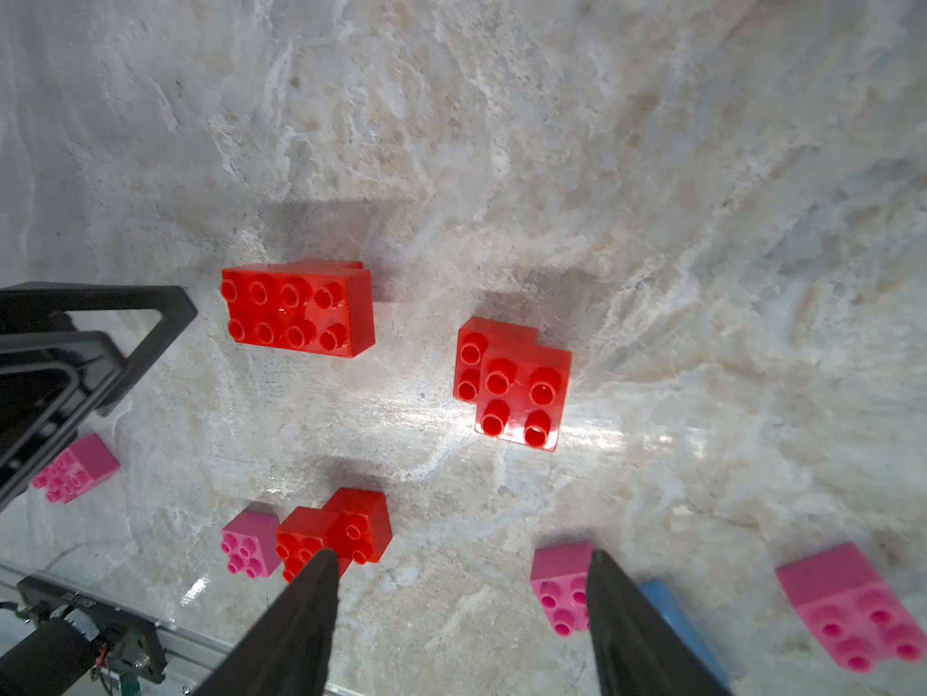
By how much, and which way, is the longer red lego brick at (301, 305) off to the side of the gripper? I'd say 7.0 centimetres left.
Looking down the gripper's axis, how far ahead of the tips is the longer red lego brick at (301, 305)? About 8.8 centimetres.
